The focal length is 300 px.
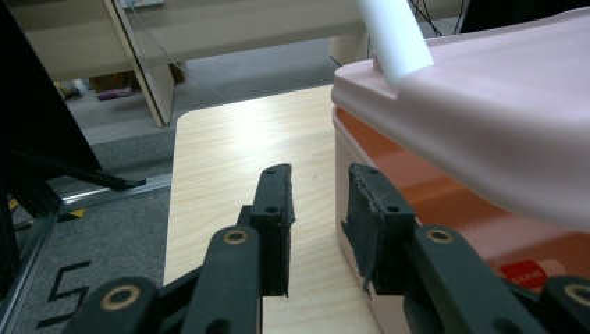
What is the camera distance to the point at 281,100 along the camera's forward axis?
1.535 feet

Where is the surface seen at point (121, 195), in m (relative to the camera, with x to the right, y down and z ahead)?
(-0.716, 0.116, 1.243)

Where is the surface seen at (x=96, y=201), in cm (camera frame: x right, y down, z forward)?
(-81.1, 13.8, 122.8)

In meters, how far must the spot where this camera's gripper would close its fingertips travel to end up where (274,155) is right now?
0.256

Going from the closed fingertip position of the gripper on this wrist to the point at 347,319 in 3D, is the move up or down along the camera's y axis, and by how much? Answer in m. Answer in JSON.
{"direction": "down", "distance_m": 0.102}

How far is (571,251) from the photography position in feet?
0.741

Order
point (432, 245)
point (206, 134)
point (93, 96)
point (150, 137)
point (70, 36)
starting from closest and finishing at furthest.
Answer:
point (432, 245) < point (206, 134) < point (70, 36) < point (150, 137) < point (93, 96)

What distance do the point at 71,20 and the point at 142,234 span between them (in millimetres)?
956

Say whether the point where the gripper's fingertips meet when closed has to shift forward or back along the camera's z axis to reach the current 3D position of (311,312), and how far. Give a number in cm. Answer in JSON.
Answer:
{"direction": "forward", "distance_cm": 10.8}

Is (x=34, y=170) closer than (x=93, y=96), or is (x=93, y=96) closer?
(x=34, y=170)

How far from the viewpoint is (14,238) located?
987mm

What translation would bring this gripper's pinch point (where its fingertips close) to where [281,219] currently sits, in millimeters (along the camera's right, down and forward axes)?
(-13, 6, -37)

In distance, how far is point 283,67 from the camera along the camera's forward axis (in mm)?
2162

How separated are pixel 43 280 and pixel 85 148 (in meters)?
0.484

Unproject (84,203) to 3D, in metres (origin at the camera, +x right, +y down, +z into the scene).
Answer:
(-0.860, 0.149, 1.224)

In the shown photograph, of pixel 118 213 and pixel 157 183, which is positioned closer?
pixel 118 213

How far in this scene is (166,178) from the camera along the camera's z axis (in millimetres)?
1302

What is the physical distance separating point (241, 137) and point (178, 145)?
8.3 cm

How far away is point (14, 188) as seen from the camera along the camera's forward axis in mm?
1081

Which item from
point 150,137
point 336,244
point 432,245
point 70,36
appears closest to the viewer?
point 432,245

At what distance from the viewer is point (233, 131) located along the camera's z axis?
0.413 m

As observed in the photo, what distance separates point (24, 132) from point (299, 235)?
1230 mm

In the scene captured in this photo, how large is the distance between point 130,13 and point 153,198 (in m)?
0.807

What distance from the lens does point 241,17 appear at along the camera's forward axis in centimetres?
141.8

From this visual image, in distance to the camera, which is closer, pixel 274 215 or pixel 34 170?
pixel 274 215

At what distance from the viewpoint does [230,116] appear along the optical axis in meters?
0.446

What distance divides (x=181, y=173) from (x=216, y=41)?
129.3cm
